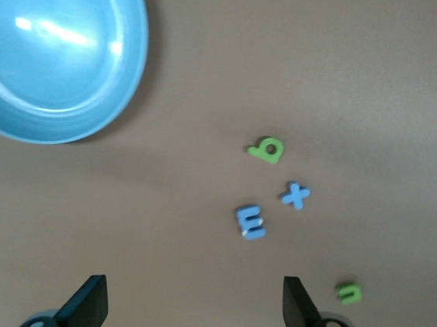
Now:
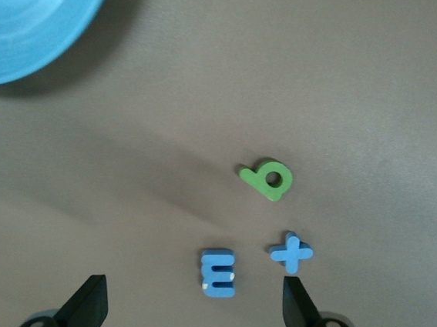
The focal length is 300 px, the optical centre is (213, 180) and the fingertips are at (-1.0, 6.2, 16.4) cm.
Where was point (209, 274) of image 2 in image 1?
[244, 224]
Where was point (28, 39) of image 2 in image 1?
[101, 100]
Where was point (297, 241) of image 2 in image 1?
[297, 186]
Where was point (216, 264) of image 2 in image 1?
[248, 215]
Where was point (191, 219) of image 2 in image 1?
[223, 190]
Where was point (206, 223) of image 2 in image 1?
[234, 190]
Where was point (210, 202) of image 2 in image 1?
[233, 175]
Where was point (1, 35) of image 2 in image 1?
[81, 103]
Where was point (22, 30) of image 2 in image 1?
[94, 96]
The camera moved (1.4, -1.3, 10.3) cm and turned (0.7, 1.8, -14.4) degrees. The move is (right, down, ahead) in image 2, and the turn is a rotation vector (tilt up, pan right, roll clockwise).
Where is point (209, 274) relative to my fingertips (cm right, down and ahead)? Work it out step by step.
In image 1: (244, 224)
Lens distortion: small
Without the rotation = (244, 224) rotated by (-0.7, -1.8, 14.4) degrees = (222, 233)
Shift in y = 233 - 274 = -41 px
Pixels from centre = 233 - 180 = 53 px
Depth = (focal length * move down - pixels from centre * move ahead) / shift = (300 * (-1.3) - 53 * 10.3) / (-41) = (-390 - 545.9) / (-41) = -935.9 / (-41) = 22.8 cm
Right of the camera = (x - centre x) * depth / focal length = (209 - 213) * 22.8 / 300 = -0.3 cm
Down from the camera = (y - centre y) * depth / focal length = (274 - 180) * 22.8 / 300 = 7.1 cm
From the fingertips = (right, down, depth) - fingertips = (-0.3, 7.1, 22.8) - (-1.0, 6.2, 16.4) = (0.7, 0.9, 6.4) cm
Between the fingers? no
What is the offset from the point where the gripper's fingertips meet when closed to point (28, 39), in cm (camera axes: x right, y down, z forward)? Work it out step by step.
In image 1: (101, 100)
Lens distortion: small
Without the rotation = (101, 100) rotated by (-0.7, -1.8, 14.4) degrees = (114, 76)
Shift in x = 114 - 28 = 86 px
Pixels from centre = 114 - 213 = -99 px
Depth = (focal length * move right - pixels from centre * move ahead) / shift = (300 * 1.4 - (-99) * 10.3) / 86 = (420 - (-1019.7)) / 86 = 1439.7 / 86 = 16.7 cm
Right of the camera ~ -10.5 cm
Down from the camera ~ -8.0 cm
From the fingertips = (right, down, depth) - fingertips = (-10.5, -8.0, 16.7) - (-1.0, 6.2, 16.4) = (-9.5, -14.2, 0.3) cm
Between the fingers? no
